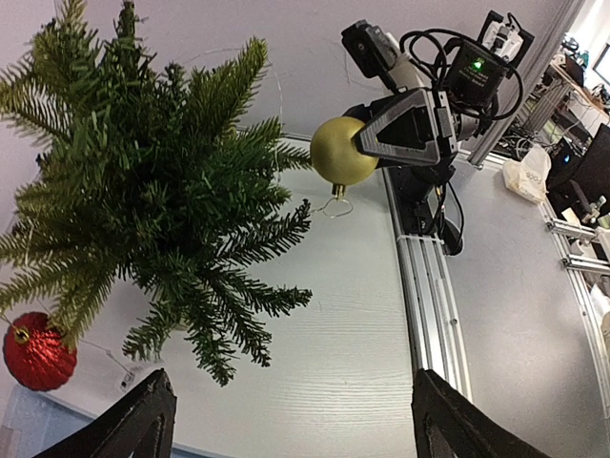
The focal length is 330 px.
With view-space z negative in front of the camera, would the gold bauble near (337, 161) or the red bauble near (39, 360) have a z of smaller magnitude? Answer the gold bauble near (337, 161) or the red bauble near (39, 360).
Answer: the red bauble
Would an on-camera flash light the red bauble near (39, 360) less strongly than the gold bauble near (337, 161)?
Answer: no
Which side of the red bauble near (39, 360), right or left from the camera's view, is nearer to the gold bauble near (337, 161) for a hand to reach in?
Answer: right
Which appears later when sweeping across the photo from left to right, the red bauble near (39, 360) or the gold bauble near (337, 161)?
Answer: the gold bauble
